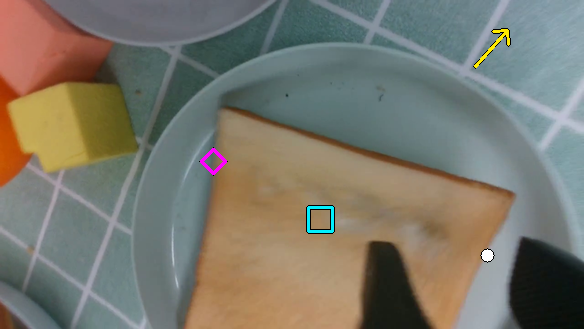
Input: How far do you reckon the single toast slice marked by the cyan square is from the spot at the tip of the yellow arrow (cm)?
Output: 10.4 centimetres
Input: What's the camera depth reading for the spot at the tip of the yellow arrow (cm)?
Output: 16.1 centimetres
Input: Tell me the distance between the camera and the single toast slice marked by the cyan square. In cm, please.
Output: 16.6 centimetres
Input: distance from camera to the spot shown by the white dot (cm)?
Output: 16.7 centimetres
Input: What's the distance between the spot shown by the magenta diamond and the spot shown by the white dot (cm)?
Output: 12.8 centimetres
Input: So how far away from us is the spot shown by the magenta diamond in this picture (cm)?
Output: 19.9 centimetres
